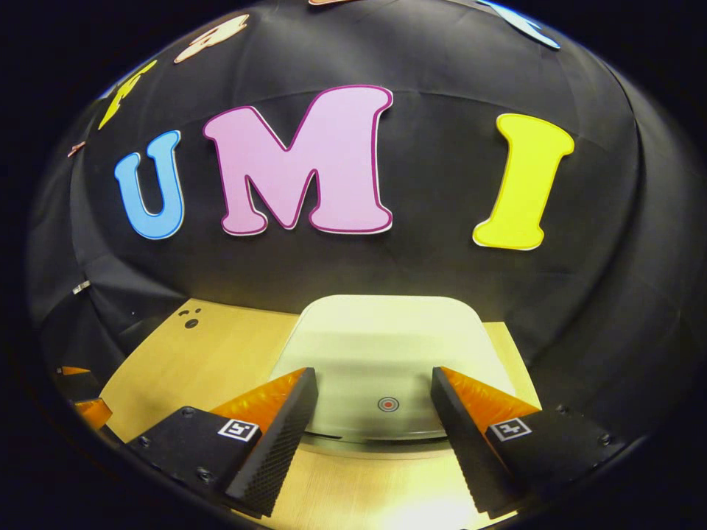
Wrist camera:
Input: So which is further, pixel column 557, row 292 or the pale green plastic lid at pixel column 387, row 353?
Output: pixel column 557, row 292
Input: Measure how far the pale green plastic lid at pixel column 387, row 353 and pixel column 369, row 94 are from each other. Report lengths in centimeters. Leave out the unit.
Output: 38.4
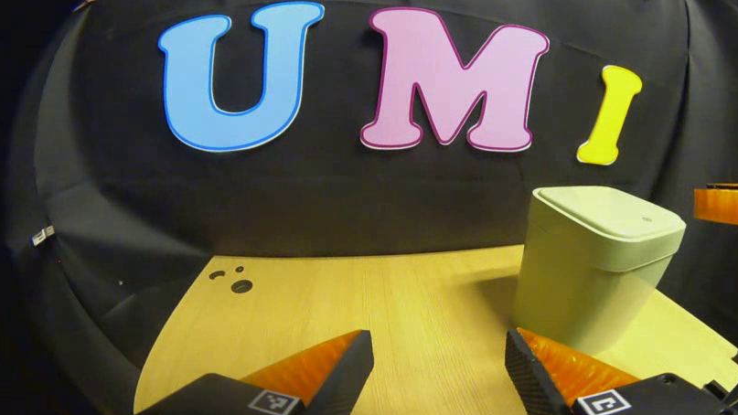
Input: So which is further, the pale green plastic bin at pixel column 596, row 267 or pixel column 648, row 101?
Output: pixel column 648, row 101
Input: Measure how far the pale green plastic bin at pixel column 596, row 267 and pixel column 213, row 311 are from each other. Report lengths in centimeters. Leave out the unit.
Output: 65.4
